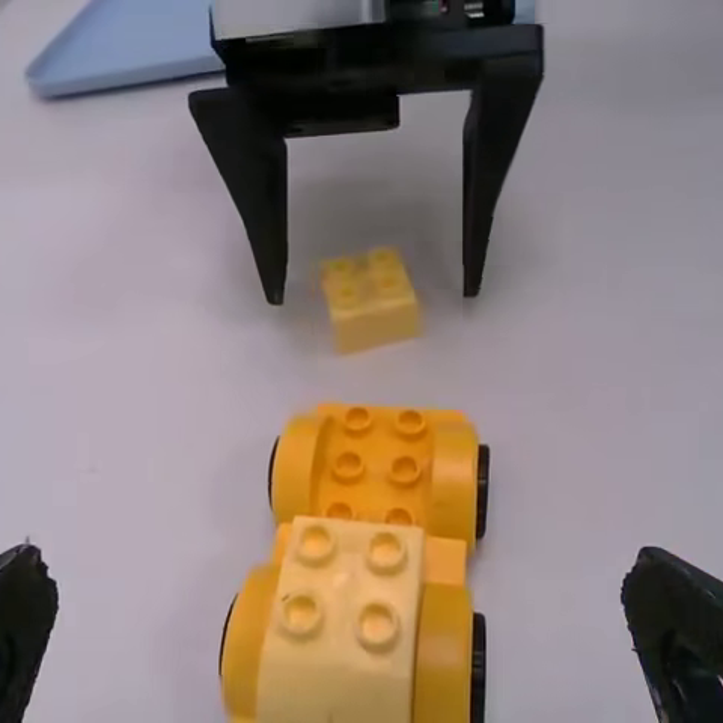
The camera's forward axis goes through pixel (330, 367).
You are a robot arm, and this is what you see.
Tell me where the black wheel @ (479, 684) is, measured from the fingertips: x, y, z in cm, camera axes x right, y down, z forward.
(3.2, 3.5, 3.2)
